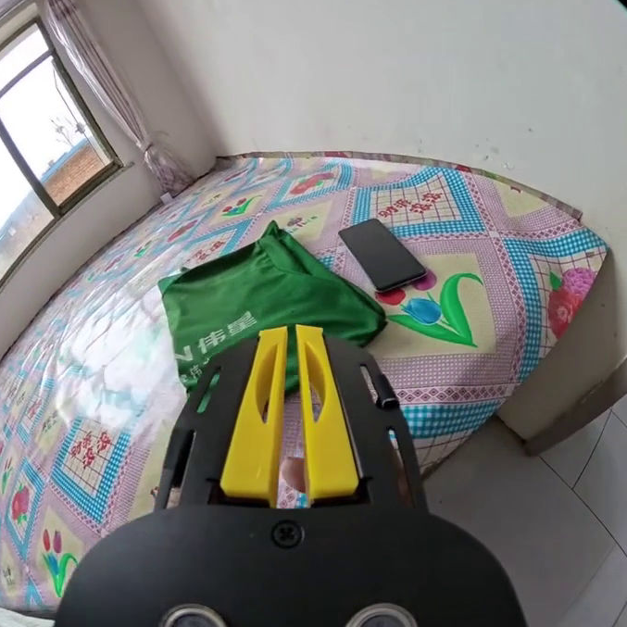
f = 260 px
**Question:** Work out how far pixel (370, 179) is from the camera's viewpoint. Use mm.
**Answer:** 749

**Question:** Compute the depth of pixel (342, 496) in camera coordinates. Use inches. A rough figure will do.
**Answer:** 2

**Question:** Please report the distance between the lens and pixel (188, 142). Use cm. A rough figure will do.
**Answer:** 166

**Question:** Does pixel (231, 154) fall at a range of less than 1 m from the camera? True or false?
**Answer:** False.

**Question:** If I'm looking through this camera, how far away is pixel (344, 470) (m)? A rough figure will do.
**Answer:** 0.06

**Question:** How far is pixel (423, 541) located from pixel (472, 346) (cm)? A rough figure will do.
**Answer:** 36

